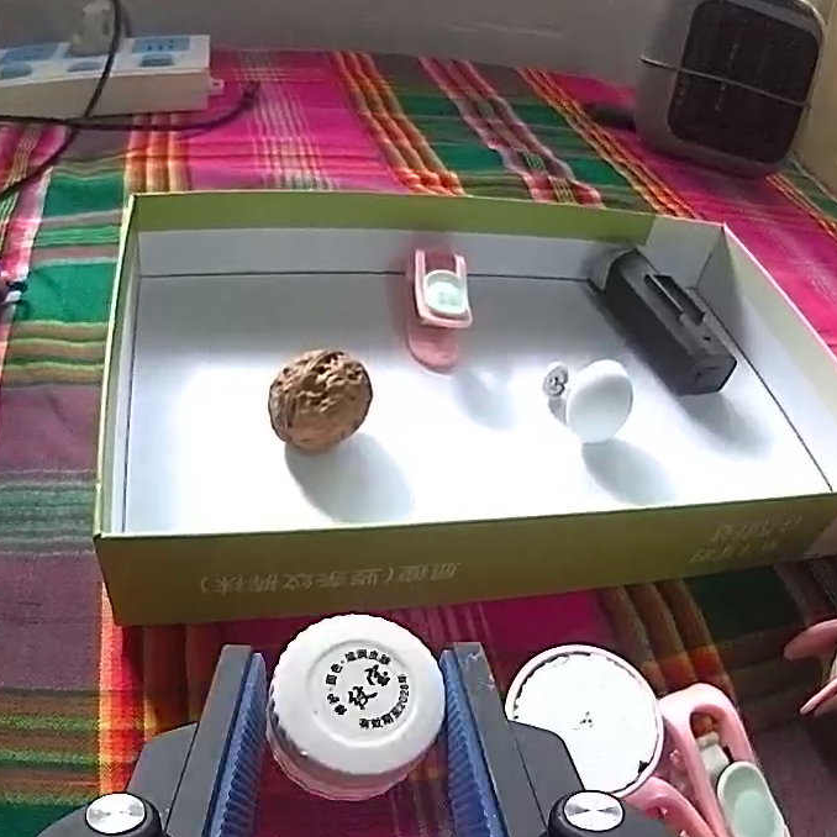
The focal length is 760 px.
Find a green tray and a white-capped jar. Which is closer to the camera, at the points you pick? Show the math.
Green tray: at (474, 580), depth ≈ 18.0 cm
White-capped jar: at (357, 719), depth ≈ 10.9 cm
Comparison: 10.9 < 18.0
Closer: white-capped jar
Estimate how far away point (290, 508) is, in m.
0.204
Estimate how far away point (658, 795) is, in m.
0.139
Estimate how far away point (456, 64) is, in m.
0.493
